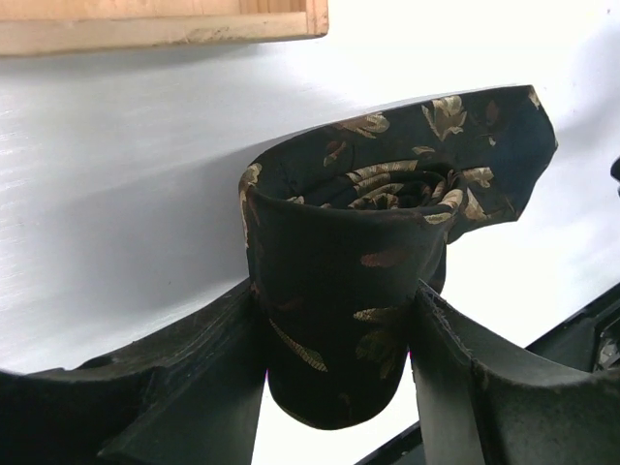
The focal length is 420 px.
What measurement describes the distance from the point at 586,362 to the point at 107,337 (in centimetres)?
43.8

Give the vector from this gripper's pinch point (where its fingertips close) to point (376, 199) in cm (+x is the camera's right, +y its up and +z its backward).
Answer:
(1.7, 3.2, -2.3)

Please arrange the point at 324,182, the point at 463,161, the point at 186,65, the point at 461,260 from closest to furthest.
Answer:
the point at 186,65 → the point at 324,182 → the point at 463,161 → the point at 461,260

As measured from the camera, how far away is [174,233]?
0.161 meters

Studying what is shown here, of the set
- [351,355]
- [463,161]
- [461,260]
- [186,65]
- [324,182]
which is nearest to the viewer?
[351,355]

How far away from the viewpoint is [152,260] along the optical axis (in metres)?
0.160

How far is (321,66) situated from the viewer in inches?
6.56

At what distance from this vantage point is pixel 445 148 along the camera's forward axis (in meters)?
0.200

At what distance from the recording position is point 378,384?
12.3 cm

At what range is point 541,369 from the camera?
65mm

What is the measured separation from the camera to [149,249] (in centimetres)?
15.8

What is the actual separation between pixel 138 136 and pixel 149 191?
0.75 inches

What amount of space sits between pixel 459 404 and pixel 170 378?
0.155 feet

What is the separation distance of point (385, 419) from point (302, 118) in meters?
0.198

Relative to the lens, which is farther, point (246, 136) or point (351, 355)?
point (246, 136)

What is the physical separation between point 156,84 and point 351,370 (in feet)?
0.358

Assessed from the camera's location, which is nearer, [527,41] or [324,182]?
[324,182]

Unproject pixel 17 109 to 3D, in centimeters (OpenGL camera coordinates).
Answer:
(-8.3, 3.5, -12.8)

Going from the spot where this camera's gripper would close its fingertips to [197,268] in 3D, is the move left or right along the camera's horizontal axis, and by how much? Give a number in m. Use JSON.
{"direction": "left", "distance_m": 0.054}

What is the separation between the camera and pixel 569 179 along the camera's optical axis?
280 mm

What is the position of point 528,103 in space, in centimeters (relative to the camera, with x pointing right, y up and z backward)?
(12.3, 7.3, -22.5)

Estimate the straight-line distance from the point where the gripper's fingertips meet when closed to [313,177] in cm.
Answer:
4.4

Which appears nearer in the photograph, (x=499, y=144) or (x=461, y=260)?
(x=499, y=144)

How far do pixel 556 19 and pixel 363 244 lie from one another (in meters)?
0.211

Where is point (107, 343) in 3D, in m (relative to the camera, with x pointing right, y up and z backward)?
(-0.075, -0.041, -0.162)

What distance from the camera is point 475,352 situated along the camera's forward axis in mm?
77

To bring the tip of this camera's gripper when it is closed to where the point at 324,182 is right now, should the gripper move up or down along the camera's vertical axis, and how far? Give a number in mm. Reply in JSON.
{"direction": "up", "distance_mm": 38}
